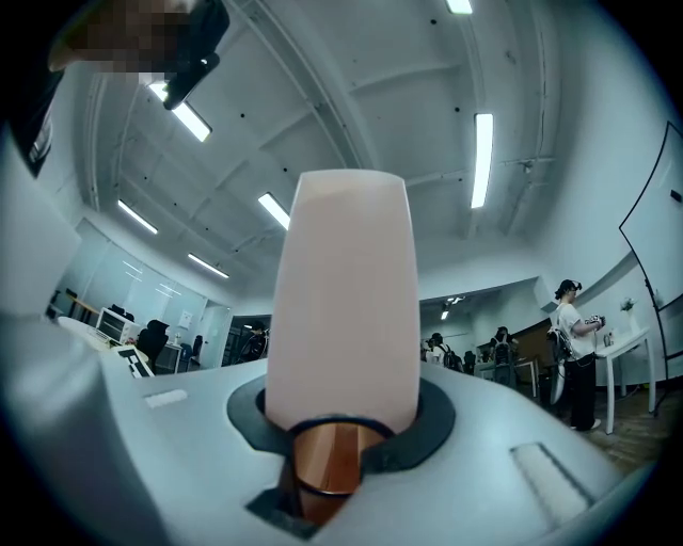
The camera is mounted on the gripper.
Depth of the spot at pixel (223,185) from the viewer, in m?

Around 2.34 m

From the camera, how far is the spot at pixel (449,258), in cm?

Around 259 cm

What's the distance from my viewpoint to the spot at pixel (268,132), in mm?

Around 1632 mm

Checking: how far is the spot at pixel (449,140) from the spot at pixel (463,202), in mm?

Around 1091 mm

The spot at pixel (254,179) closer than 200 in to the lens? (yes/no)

Yes

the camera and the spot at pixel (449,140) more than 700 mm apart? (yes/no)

Yes

